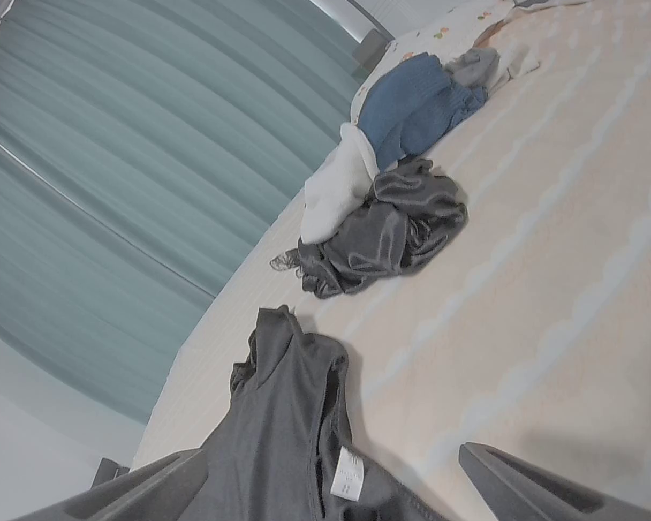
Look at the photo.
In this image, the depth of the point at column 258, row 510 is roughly 7.2 in.
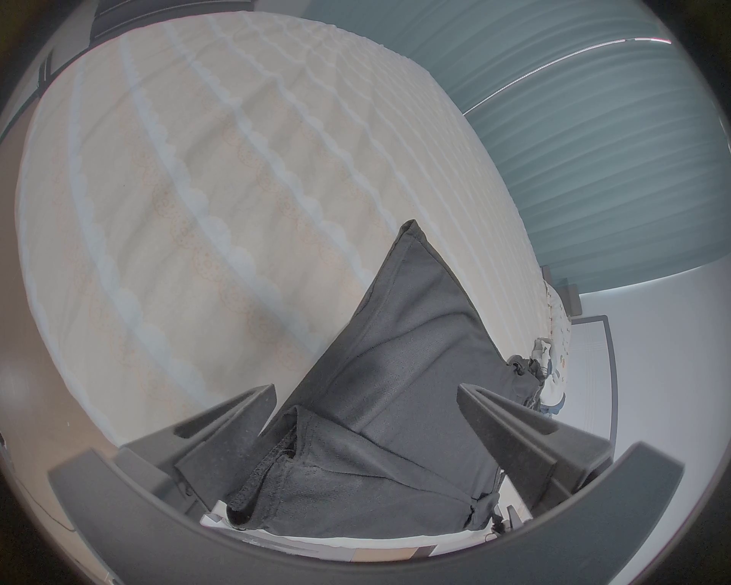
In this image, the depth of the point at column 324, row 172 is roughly 6.9 in.
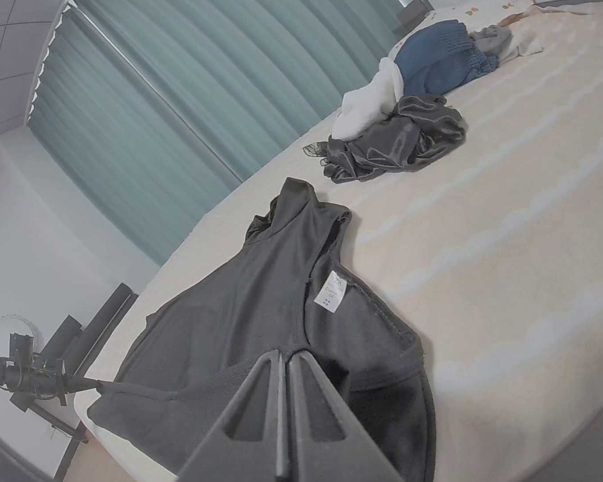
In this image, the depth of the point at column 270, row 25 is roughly 44.1 in.
